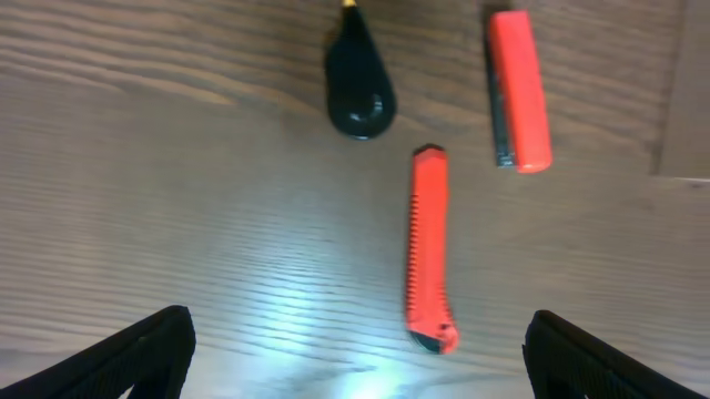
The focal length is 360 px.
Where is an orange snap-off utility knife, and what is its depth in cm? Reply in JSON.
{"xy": [429, 249], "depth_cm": 25.6}
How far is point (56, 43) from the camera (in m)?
0.24
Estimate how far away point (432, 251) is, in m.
0.26
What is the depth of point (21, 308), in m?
0.26
